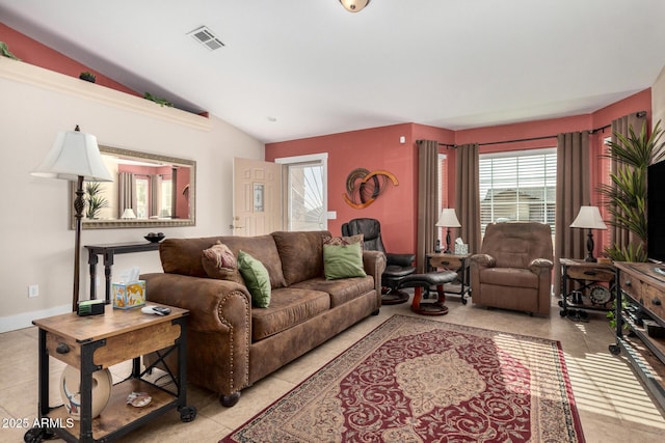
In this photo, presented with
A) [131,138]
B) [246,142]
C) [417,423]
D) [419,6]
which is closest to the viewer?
[417,423]

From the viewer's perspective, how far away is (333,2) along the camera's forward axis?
2762 millimetres

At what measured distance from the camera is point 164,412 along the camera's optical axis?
172cm

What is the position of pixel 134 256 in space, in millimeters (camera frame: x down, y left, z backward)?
(444, 2486, -4332)

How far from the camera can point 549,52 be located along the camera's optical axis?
312 cm

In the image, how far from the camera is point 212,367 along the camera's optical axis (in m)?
1.99

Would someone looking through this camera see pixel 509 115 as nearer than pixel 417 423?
No

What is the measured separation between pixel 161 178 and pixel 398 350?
12.1 feet

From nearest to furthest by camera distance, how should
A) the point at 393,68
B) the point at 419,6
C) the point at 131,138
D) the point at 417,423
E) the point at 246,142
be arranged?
the point at 417,423 < the point at 419,6 < the point at 393,68 < the point at 131,138 < the point at 246,142

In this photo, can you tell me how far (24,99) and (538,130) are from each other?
19.9 feet

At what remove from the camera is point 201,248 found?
2.51 metres

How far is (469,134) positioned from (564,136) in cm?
125

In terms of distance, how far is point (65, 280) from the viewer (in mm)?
3768

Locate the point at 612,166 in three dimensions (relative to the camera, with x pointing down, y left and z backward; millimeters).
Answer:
(-637, -3237, -3988)

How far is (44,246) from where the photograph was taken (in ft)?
11.8

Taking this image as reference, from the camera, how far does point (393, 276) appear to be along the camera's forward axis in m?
4.14

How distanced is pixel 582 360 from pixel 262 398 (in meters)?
2.36

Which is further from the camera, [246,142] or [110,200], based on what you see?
[246,142]

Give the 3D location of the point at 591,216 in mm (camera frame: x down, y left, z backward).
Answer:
(-56, -2787, -3709)

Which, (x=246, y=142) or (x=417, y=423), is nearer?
(x=417, y=423)

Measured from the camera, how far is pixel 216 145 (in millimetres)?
5324

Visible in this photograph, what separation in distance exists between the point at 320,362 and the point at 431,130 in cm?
392

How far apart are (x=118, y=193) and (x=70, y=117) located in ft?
3.04
